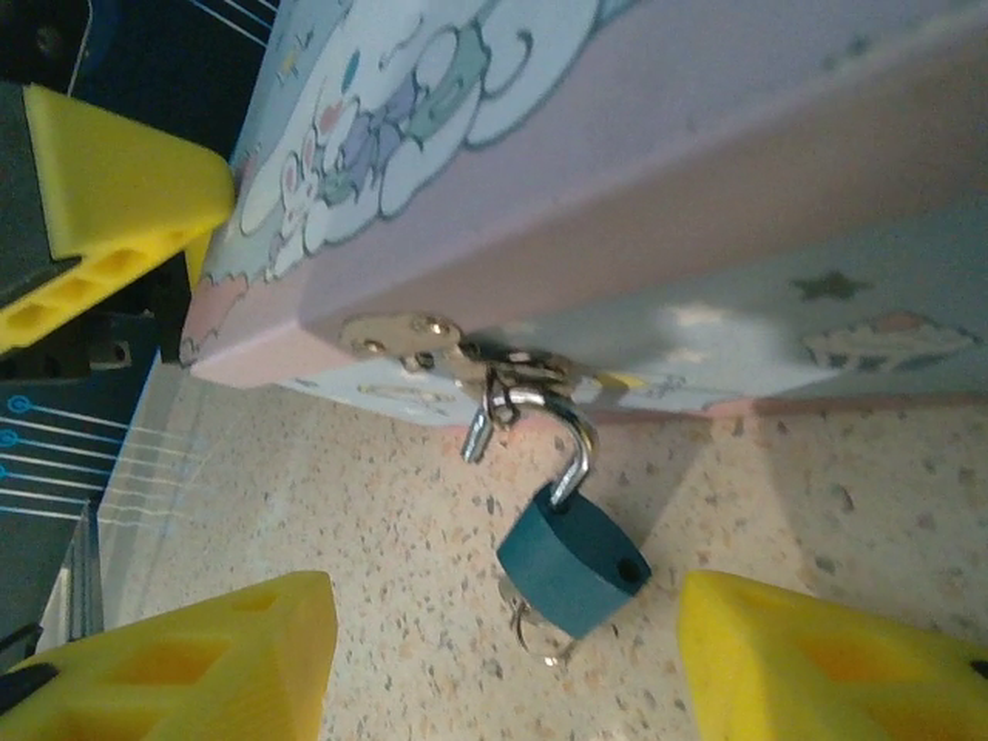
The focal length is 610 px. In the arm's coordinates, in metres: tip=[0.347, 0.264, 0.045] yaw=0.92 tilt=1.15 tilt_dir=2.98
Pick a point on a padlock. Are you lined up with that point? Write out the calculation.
Padlock: pixel (567, 556)
Spot straight below the gripper: (587, 610)
Gap right in the picture: about 0.001 m
Gap up in the picture: about 0.008 m
Picture right, in the arm's axes = (cos(yaw), sin(yaw)) = (cos(0.92), sin(0.92)) = (0.606, 0.796)
Picture up, in the arm's axes = (-sin(yaw), cos(yaw)) = (-0.796, 0.606)
Move = gap right * picture right + gap up * picture up = 0.001 * (0.606, 0.796) + 0.008 * (-0.796, 0.606) = (-0.006, 0.006) m
Goal = tip + move = (0.347, 0.264) + (-0.006, 0.006) = (0.341, 0.270) m
Length of the move = sqrt((-0.006)^2 + 0.006^2) = 0.008 m
Lined up (within 0.02 m)? 0.008 < 0.02, so yes
